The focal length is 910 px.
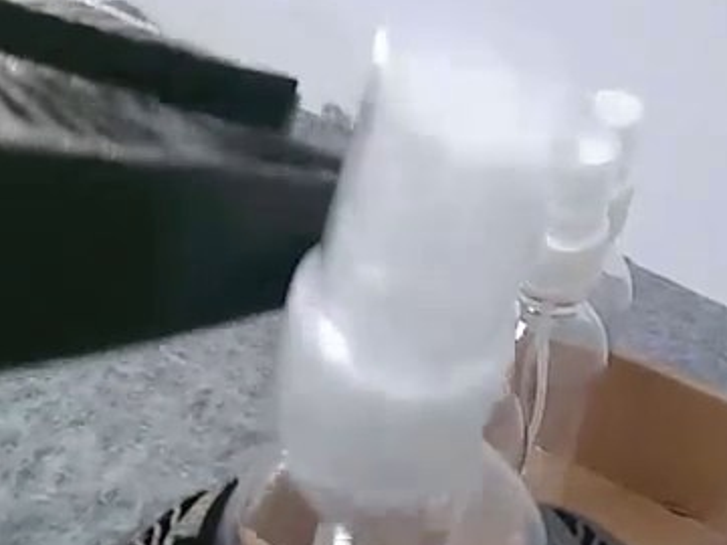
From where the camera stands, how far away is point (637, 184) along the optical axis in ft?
1.587

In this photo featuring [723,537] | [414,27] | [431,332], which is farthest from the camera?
[414,27]

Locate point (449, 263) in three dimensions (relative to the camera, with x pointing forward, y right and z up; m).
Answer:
(0.078, 0.007, 0.001)

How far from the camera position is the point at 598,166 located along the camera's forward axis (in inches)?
8.30

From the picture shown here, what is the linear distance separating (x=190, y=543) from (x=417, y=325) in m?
0.049

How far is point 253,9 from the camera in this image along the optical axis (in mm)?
622

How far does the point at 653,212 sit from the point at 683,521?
0.679ft

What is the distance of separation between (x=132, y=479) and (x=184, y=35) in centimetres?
44.8

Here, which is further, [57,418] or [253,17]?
[253,17]

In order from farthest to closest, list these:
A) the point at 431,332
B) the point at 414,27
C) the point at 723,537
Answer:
the point at 414,27, the point at 723,537, the point at 431,332

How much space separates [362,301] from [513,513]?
0.043 metres

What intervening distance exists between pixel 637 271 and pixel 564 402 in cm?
25.4

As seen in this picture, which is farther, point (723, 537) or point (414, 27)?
point (414, 27)

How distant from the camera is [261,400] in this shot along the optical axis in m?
0.343

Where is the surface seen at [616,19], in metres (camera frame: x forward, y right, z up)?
(0.465, 0.128, 0.128)

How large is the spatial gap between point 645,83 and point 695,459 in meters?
0.223

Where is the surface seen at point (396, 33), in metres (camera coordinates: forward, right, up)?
(0.555, 0.020, 0.143)

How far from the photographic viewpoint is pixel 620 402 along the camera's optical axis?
32.3 cm

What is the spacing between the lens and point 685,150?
0.462 meters

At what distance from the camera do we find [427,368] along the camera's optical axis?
0.083 m

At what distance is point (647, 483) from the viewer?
327 mm

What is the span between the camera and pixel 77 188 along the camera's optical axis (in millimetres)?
81

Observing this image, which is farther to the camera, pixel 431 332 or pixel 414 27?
pixel 414 27
